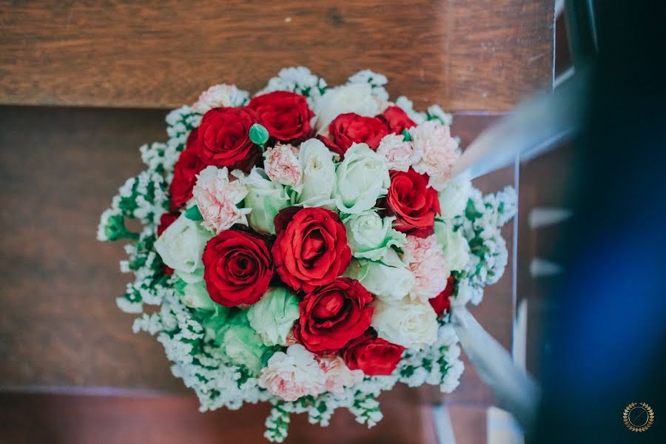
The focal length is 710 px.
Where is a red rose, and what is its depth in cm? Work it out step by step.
Position in the image: (311, 249)
Edge pixels: (295, 290), (325, 209)
Apparent span = √((325 − 295)² + (290 − 209)²) = 86 px
Actual span ≈ 6.0 cm
Distance = focal length × actual span ÷ apparent span = 710 × 6.0 ÷ 86 = 49.5 cm
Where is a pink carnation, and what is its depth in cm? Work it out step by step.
Position in the image: (434, 152)
Edge pixels: (428, 121), (441, 189)
Apparent span = √((441 − 428)² + (189 − 121)²) = 69 px
Actual span ≈ 5.3 cm
Distance = focal length × actual span ÷ apparent span = 710 × 5.3 ÷ 69 = 54.5 cm
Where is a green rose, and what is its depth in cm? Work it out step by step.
Position in the image: (360, 179)
Edge pixels: (350, 213), (369, 147)
Apparent span = √((369 − 350)² + (213 − 147)²) = 69 px
Actual span ≈ 4.9 cm
Distance = focal length × actual span ÷ apparent span = 710 × 4.9 ÷ 69 = 50.4 cm
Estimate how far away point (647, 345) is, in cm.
47.8
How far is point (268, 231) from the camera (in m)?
0.53
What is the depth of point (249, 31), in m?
0.71
